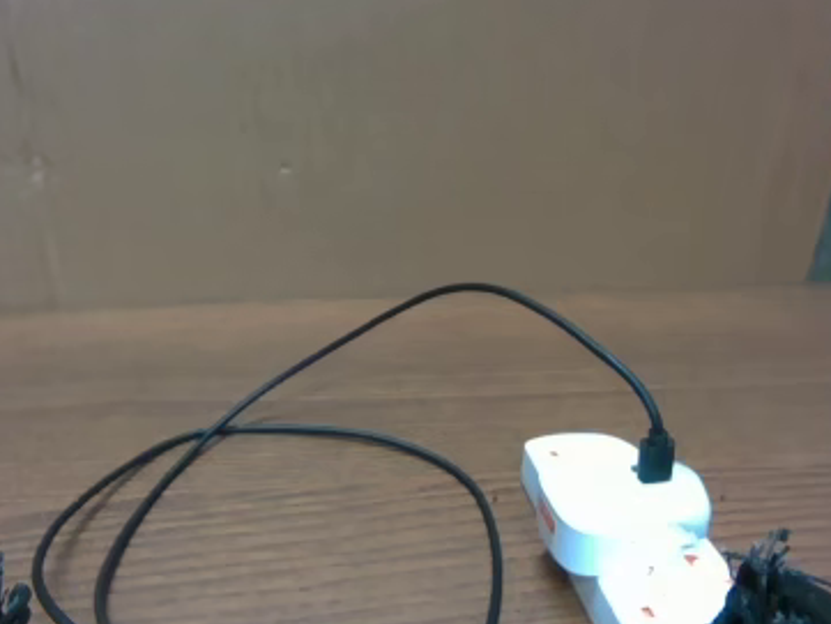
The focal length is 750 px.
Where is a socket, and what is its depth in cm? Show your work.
Position in the image: (627, 546)
Edges: (583, 602), (720, 553)
Apparent size = sqrt((720 - 583)**2 + (602 - 553)**2) = 145 px
True size ~ 6.3 cm
Distance = focal length * true size / apparent size = 750 * 6.3 / 145 = 32.6 cm
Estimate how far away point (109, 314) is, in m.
0.61
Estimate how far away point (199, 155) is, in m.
0.58
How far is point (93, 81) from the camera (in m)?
0.55
